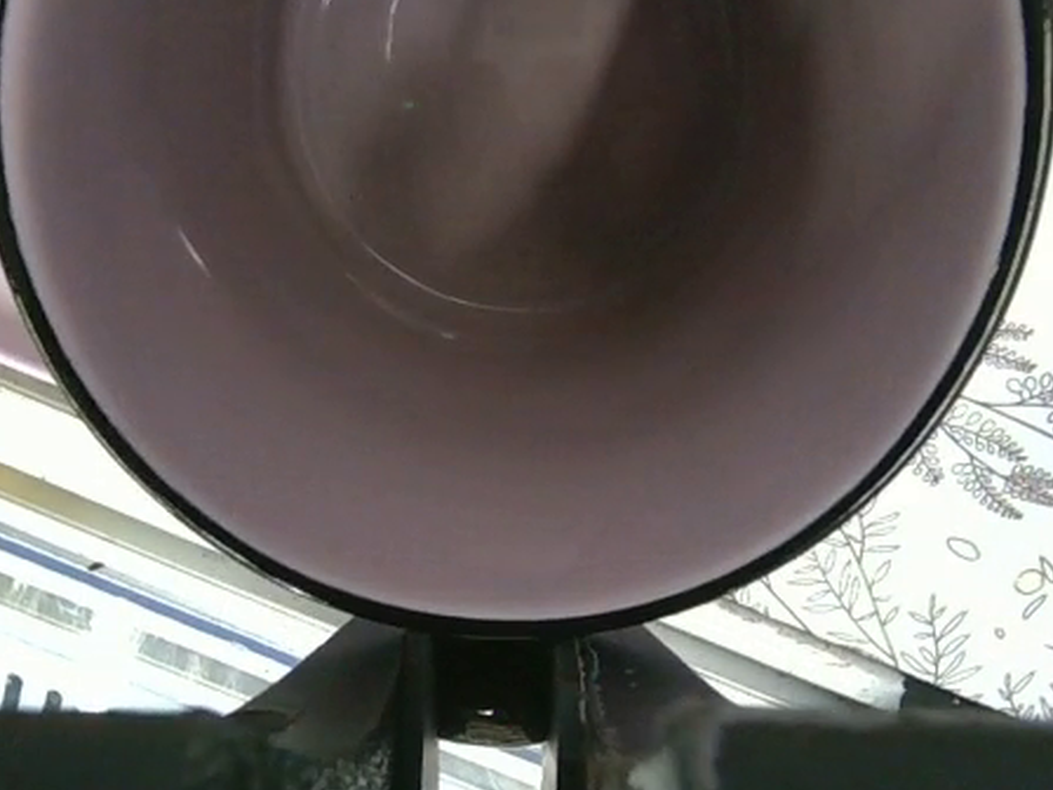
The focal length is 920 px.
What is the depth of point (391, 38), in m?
0.137
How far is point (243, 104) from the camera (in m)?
0.119
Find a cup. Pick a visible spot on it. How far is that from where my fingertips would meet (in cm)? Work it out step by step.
Where the fingertips would meet: at (497, 553), depth ≈ 14.9 cm
Cup: at (511, 238), depth ≈ 14.4 cm
Ahead = object depth − fingertip depth = 14.4 − 14.9 = -0.5 cm
Right of the fingertips ≈ 0.2 cm
Down from the fingertips ≈ -5.0 cm
Total distance = √(ahead² + right² + down²) = √((-0.5)² + 0.2² + (-5.0)²) = 5.0 cm
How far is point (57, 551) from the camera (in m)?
0.217
